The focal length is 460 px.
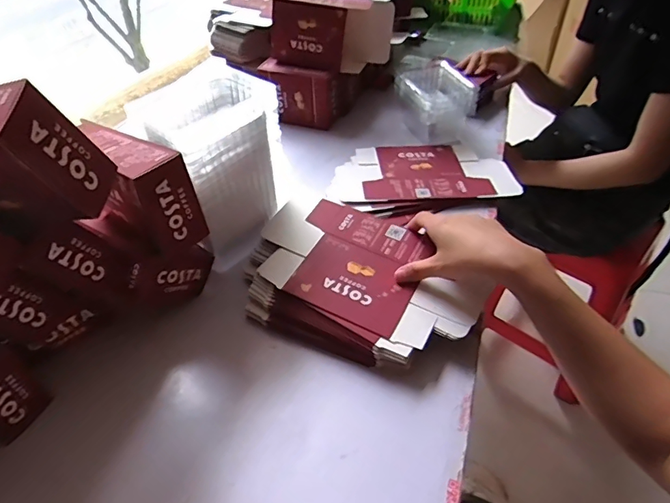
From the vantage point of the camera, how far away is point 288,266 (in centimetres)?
48.4

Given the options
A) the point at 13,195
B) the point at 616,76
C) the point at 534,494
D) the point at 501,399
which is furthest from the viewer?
the point at 501,399

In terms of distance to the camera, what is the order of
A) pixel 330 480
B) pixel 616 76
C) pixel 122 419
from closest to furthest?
1. pixel 330 480
2. pixel 122 419
3. pixel 616 76

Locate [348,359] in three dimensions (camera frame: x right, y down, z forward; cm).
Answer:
(1.3, 10.6, 45.0)

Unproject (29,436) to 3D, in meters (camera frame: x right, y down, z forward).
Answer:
(-0.272, 0.165, 0.407)

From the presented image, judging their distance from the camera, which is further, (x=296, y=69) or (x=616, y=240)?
(x=616, y=240)

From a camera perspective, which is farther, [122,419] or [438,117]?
[438,117]

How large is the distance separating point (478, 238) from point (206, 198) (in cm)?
26.9

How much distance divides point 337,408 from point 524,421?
89.0 cm

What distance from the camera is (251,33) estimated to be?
0.781 m

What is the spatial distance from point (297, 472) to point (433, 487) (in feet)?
0.359

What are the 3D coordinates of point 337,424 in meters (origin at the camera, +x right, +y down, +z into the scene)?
(0.002, 0.151, 0.401)

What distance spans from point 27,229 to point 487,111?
2.549 ft

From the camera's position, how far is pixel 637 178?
808 mm

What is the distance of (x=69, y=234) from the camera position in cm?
39.3

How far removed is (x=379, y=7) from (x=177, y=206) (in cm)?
47.5

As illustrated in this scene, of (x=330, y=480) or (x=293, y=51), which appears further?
(x=293, y=51)

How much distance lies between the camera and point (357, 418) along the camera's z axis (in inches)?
15.87

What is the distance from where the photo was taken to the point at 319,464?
37.9 centimetres

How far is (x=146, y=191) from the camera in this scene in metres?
0.386

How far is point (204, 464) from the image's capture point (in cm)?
38.7

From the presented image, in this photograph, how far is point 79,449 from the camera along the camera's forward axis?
1.318ft

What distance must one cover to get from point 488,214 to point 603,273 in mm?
751
